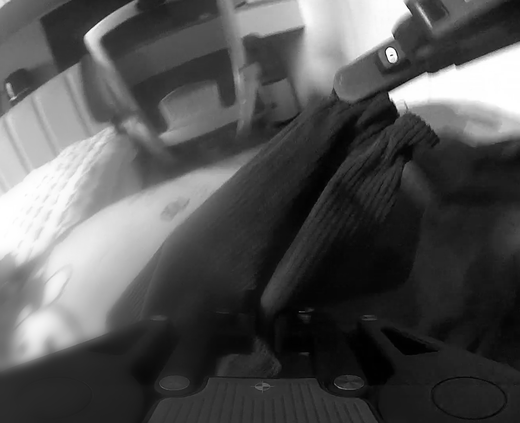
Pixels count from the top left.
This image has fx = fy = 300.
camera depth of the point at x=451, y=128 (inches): 11
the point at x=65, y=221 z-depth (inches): 18
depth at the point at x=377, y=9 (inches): 30
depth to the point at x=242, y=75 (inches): 36
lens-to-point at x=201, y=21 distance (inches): 30
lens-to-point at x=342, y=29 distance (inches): 40
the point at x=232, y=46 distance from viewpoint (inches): 34
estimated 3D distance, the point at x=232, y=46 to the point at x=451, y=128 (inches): 31
